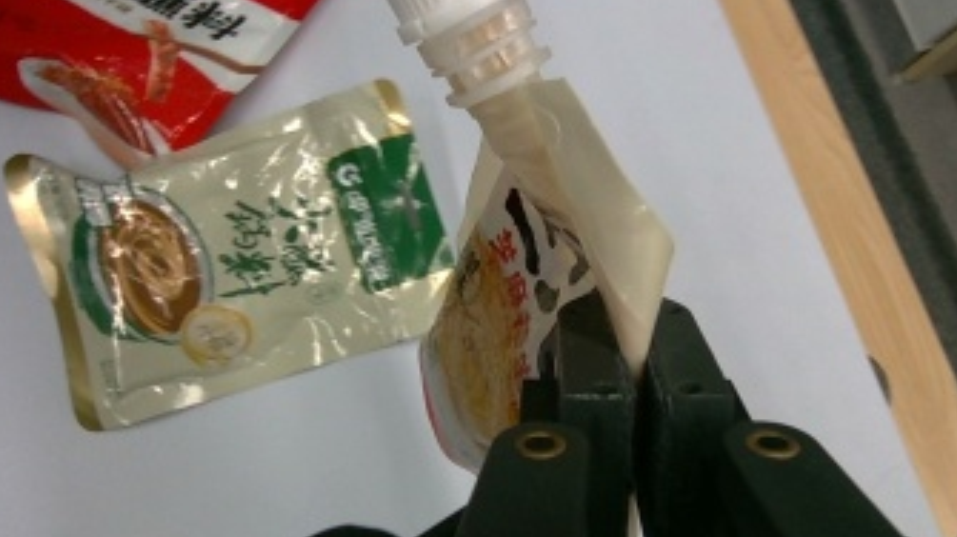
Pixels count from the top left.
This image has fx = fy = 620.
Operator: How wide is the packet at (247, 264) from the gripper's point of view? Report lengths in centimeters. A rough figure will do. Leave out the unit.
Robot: 12
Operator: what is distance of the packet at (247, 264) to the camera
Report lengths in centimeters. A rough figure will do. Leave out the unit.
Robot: 29
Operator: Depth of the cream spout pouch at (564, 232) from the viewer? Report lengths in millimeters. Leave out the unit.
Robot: 95
